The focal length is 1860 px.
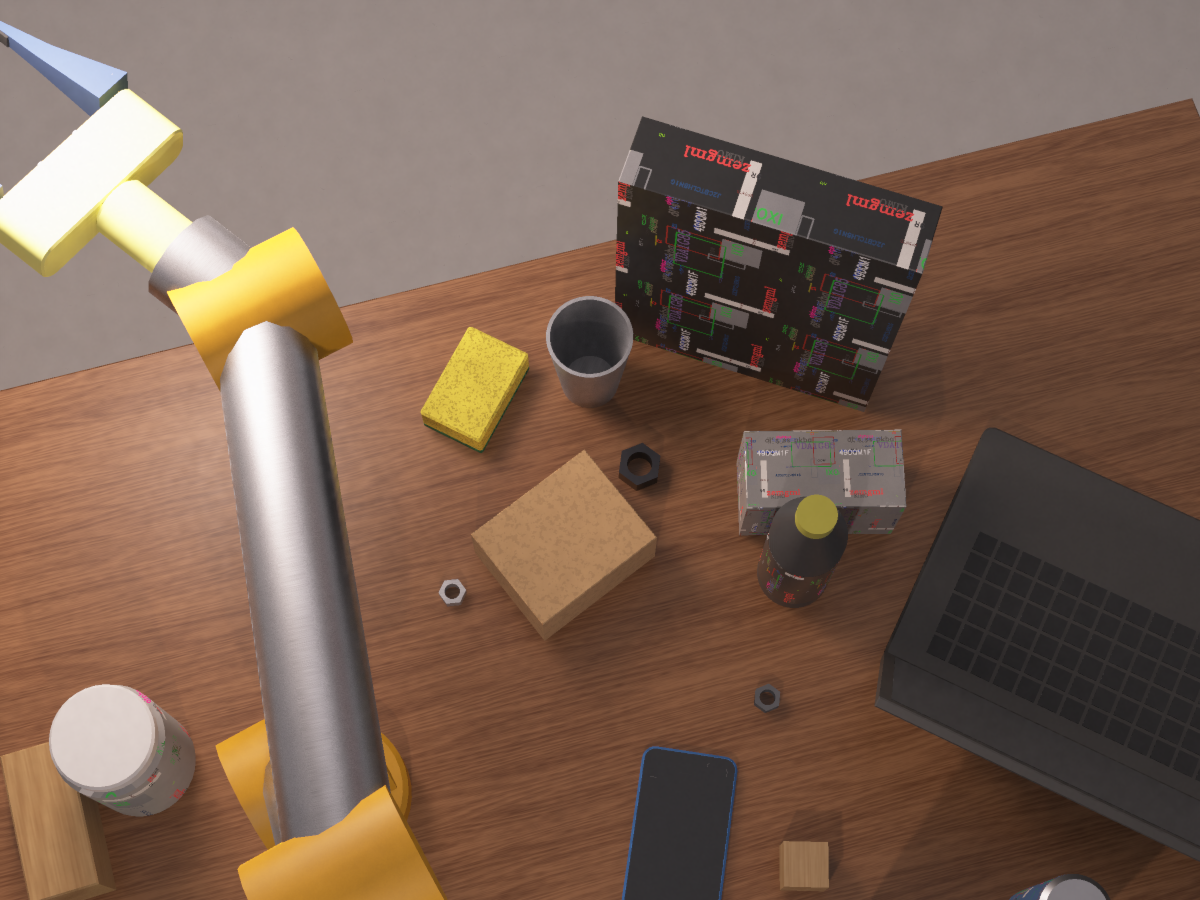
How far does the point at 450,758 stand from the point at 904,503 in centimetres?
40.9

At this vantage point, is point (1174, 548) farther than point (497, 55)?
No

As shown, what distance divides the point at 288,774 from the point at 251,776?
0.582ft

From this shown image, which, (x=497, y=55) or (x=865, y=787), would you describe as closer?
(x=865, y=787)

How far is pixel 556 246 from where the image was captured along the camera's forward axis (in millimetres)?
2480

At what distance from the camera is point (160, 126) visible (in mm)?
1285

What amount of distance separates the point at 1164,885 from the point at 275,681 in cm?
73.7

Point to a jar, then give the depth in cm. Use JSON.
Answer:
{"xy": [122, 750], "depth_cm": 133.2}

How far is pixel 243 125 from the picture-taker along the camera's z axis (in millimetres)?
2534

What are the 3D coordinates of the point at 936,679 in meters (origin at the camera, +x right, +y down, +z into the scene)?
(0.263, 0.179, 1.454)

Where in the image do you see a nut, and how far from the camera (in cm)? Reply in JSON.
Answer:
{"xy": [452, 584], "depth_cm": 150.2}

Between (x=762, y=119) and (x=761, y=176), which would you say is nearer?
(x=761, y=176)

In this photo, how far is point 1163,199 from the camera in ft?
5.309

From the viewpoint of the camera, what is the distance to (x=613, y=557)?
4.775ft

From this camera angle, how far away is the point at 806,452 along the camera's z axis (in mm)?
1460

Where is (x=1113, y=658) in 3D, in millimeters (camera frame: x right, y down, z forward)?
(409, 166, 1480)

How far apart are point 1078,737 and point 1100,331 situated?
351mm

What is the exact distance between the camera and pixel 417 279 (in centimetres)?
246.5

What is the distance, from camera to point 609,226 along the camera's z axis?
248.9cm
